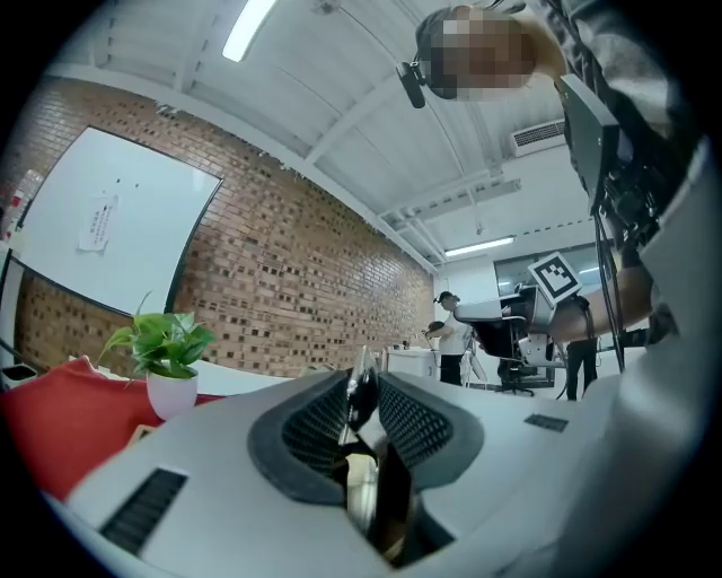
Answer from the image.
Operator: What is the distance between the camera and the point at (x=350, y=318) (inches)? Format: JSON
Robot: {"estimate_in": 76.8}
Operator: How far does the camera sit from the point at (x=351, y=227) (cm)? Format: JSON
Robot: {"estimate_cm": 222.4}
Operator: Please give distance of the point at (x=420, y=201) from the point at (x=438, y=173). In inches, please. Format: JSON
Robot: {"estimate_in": 19.1}
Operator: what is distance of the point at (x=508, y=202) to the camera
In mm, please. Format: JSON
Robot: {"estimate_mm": 2224}
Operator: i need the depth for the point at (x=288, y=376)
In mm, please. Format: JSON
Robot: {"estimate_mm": 1318}
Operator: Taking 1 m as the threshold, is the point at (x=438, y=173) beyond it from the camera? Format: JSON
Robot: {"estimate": true}
